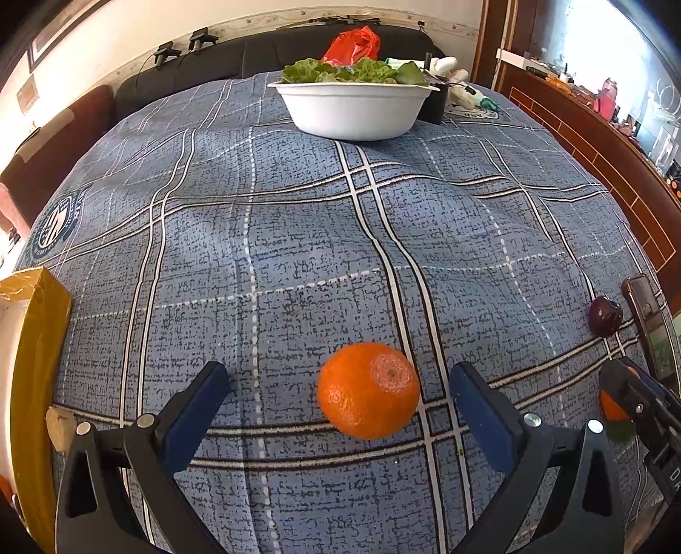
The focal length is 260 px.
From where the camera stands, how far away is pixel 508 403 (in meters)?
0.07

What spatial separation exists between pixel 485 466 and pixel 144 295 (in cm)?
21.1

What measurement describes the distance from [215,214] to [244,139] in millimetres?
99

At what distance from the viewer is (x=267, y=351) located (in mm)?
118

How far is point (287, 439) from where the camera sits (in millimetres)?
97

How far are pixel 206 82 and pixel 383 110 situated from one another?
1326 millimetres

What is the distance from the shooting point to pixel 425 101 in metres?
0.23

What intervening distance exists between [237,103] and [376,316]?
0.38 metres

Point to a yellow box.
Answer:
[31, 384]

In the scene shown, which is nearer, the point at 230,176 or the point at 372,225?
the point at 372,225

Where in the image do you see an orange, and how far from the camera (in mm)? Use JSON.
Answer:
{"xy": [368, 390], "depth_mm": 78}

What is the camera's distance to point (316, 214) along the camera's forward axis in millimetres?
160

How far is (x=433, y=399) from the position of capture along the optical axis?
10.5 centimetres

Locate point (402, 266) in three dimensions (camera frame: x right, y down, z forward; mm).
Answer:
(33, -10, 134)

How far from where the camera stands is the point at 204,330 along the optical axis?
0.12m

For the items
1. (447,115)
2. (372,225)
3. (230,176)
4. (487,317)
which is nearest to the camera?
(487,317)

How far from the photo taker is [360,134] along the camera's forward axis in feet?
0.60

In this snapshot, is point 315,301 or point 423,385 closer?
point 423,385

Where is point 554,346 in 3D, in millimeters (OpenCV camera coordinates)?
(126, 35, 112)
